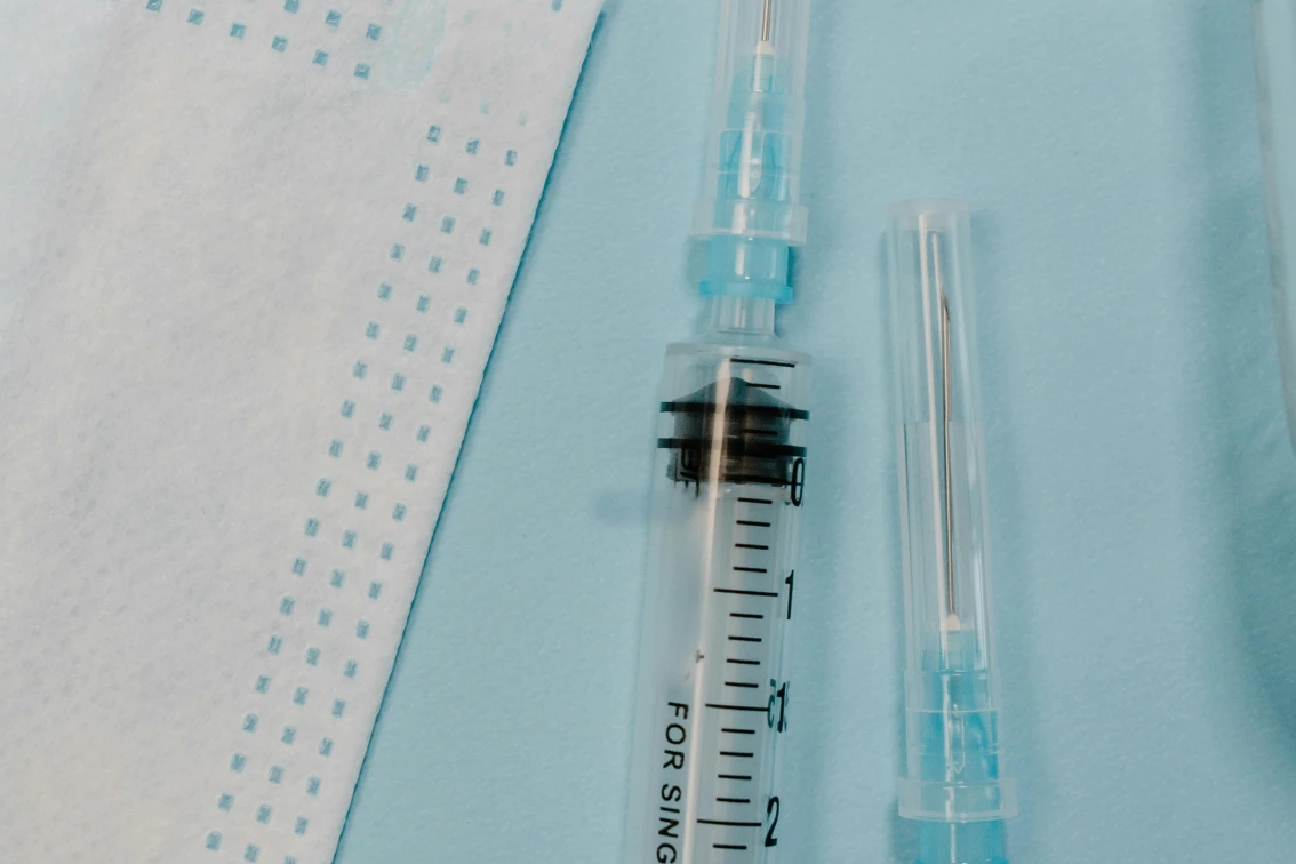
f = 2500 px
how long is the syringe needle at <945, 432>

2.8 centimeters

